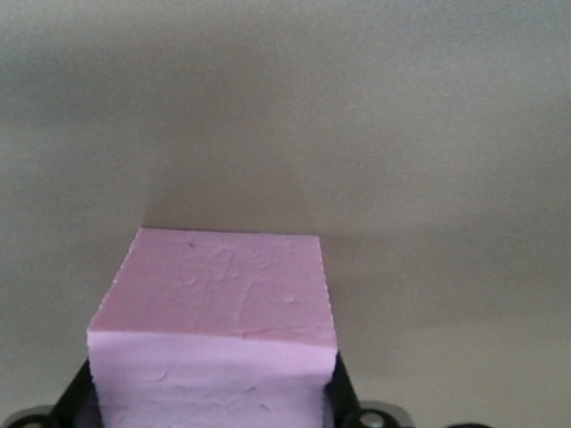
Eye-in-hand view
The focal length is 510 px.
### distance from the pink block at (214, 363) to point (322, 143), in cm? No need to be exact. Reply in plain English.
Between the pink block at (214, 363) and point (322, 143), the distance is 8 centimetres.

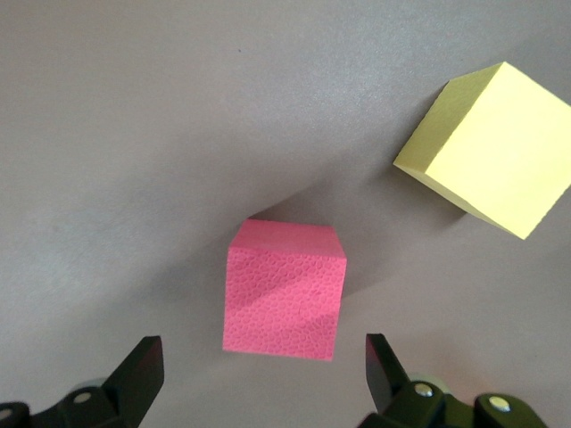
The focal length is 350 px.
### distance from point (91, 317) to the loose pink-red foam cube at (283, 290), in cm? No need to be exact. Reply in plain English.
Between point (91, 317) and the loose pink-red foam cube at (283, 290), the distance is 17 centimetres.

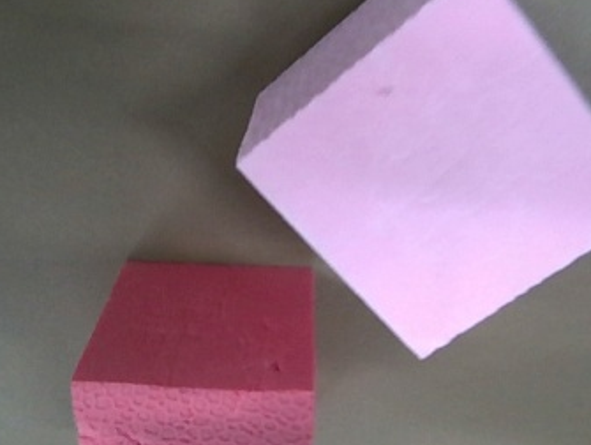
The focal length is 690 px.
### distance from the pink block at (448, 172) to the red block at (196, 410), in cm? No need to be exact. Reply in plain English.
Between the pink block at (448, 172) and the red block at (196, 410), the distance is 8 centimetres.

